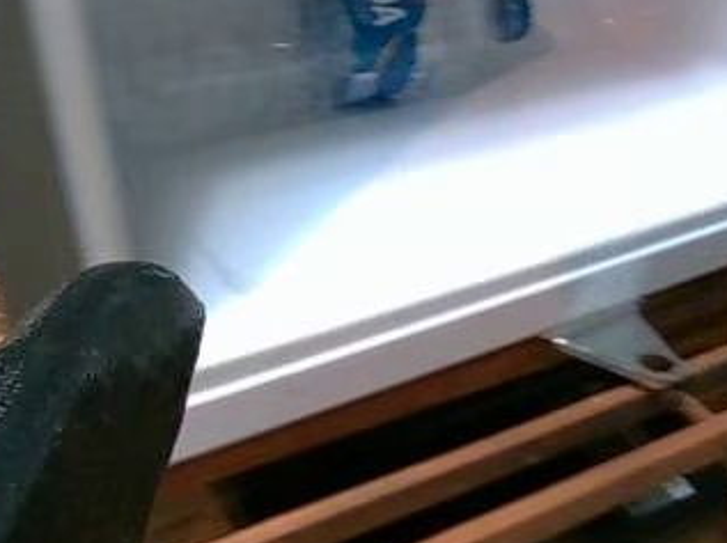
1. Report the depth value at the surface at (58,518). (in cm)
6.9 cm
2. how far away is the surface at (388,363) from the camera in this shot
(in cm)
33.4 cm
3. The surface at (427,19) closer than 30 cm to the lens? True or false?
false
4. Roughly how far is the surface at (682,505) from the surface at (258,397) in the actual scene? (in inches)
7.0 in
